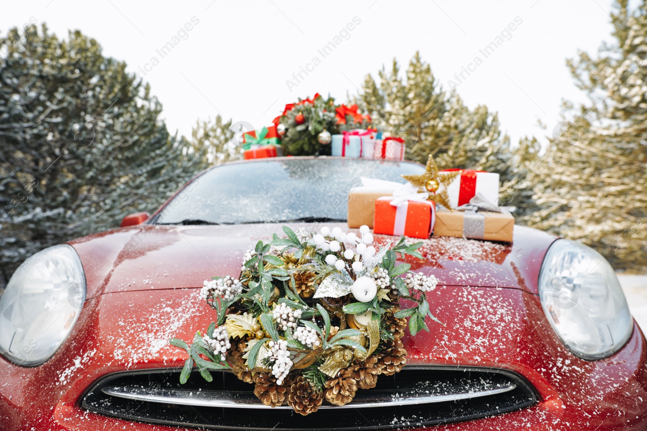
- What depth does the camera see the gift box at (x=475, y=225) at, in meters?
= 1.079
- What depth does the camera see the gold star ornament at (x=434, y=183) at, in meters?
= 1.218
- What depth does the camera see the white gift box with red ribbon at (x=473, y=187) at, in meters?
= 1.204
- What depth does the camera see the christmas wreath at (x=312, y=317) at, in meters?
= 0.747
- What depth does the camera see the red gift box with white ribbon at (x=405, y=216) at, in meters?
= 1.080
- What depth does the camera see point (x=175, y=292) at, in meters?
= 0.857
